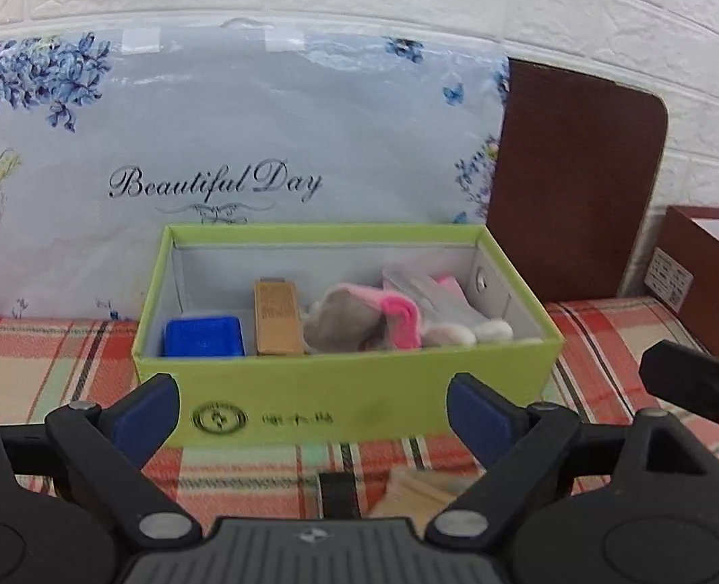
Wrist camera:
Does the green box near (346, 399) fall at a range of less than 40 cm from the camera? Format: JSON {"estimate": true}
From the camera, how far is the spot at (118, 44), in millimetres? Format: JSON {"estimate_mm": 305}
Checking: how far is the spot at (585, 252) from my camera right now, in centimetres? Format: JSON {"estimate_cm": 50.4}
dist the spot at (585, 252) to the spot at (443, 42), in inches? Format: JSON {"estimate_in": 10.7}
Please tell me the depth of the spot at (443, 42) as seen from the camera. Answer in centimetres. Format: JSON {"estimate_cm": 37.5}
